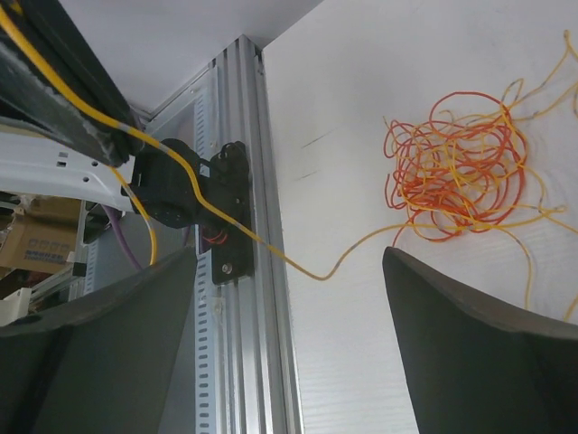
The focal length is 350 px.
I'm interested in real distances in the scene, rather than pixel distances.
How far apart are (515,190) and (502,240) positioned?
0.135ft

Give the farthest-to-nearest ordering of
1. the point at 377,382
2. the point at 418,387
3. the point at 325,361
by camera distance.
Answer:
the point at 325,361 → the point at 377,382 → the point at 418,387

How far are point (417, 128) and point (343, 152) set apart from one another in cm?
8.3

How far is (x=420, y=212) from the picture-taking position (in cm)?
32.1

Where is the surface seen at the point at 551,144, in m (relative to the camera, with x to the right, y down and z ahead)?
(0.201, -0.061, 0.270)

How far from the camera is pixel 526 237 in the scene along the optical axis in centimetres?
26.6

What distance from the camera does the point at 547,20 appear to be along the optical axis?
292 mm

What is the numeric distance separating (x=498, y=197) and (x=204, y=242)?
1.244ft

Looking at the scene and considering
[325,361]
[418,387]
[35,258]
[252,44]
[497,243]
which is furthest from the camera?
[35,258]

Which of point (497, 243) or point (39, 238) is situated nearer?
point (497, 243)

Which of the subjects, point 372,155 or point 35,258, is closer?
point 372,155

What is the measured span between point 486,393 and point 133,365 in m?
0.086

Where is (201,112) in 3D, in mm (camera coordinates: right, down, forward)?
(-156, -191, 607)

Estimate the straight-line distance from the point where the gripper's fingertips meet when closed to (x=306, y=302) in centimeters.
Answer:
23.7

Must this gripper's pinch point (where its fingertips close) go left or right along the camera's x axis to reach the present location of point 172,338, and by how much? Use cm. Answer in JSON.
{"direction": "left", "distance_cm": 4.1}

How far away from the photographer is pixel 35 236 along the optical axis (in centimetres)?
209.8

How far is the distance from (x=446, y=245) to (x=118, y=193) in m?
0.314

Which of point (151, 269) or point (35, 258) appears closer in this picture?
point (151, 269)

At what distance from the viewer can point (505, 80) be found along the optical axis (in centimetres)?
30.2

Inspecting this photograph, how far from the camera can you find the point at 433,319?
0.101 m

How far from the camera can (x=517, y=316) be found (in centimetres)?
8.2

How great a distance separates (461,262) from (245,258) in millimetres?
245

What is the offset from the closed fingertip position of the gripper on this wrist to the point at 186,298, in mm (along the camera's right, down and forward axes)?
(-41, 13, -10)

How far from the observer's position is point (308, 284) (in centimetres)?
38.0

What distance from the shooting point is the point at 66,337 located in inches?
2.60

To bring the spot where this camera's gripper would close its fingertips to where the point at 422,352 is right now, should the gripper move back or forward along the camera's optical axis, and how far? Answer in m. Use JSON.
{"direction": "back", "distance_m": 0.040}

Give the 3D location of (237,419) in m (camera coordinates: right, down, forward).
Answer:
(-0.063, 0.225, 0.398)
